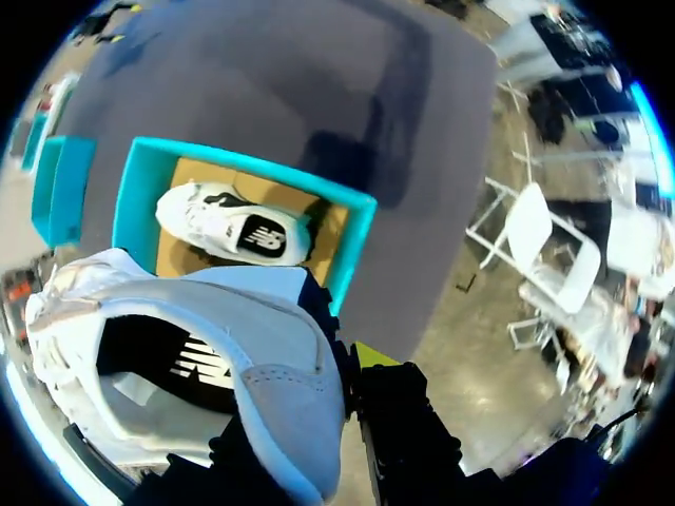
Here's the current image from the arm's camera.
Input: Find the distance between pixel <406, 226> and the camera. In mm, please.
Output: about 392 mm
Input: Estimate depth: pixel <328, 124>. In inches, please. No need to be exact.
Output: about 14 in
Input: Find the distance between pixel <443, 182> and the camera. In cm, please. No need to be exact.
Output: about 38 cm
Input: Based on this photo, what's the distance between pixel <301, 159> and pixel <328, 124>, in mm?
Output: about 82 mm
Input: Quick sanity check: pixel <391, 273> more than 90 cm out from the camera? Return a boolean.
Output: false
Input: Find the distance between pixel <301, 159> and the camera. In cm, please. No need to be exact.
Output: about 36 cm
